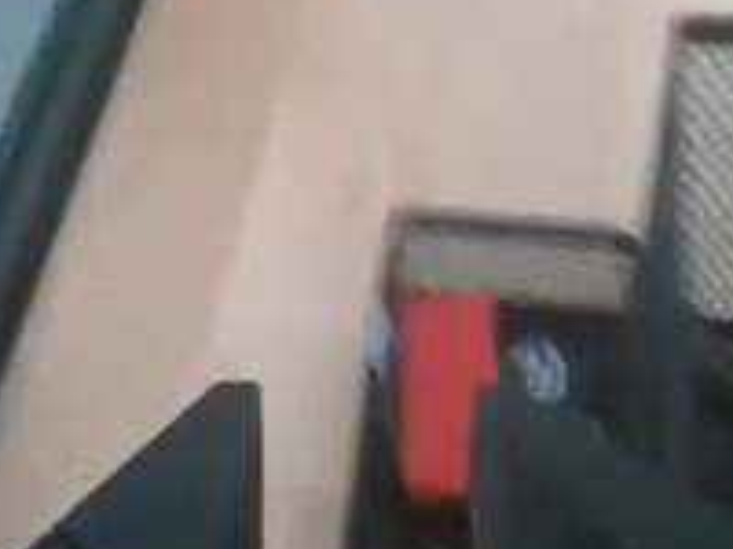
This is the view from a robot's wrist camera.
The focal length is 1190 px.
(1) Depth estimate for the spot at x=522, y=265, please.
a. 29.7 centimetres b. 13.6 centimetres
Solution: a
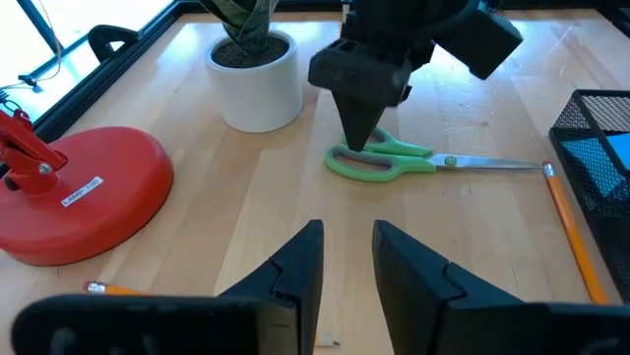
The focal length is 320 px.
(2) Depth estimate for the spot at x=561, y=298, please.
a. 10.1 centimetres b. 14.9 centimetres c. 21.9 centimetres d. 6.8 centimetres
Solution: c
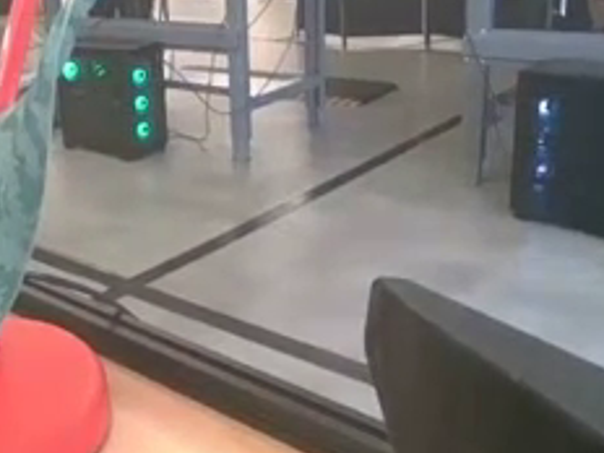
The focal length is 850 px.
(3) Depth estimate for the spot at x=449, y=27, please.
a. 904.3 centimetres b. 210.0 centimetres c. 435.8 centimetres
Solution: c
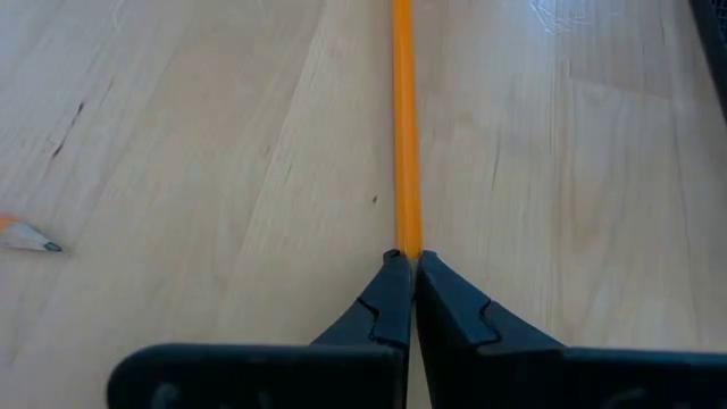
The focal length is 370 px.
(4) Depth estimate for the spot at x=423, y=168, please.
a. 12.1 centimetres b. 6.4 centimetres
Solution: a
